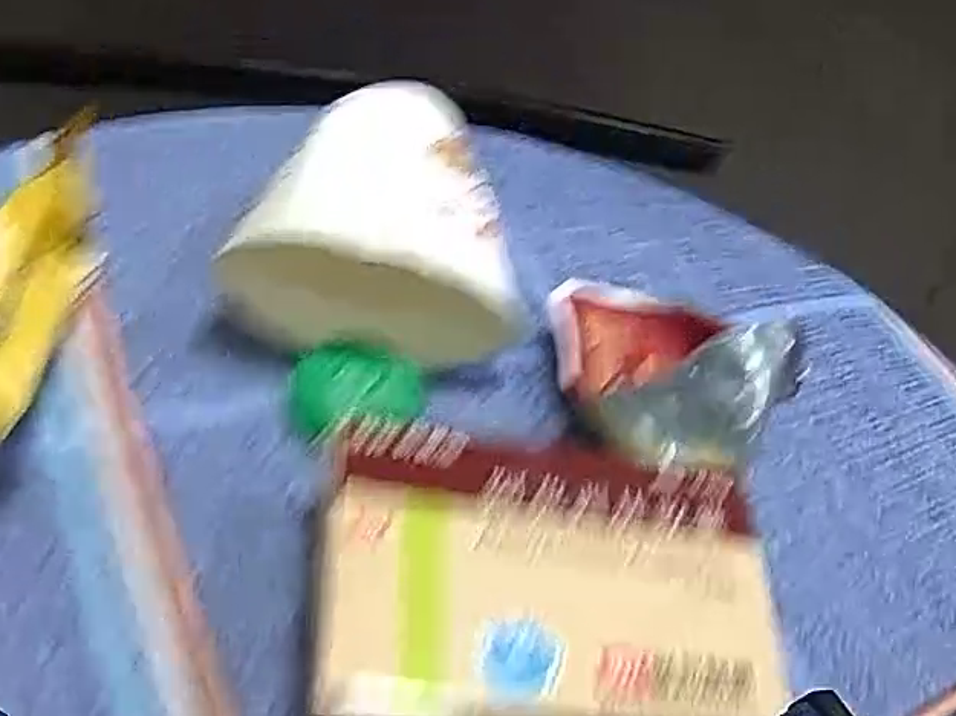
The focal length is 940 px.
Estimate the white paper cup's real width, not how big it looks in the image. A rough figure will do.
0.09m.
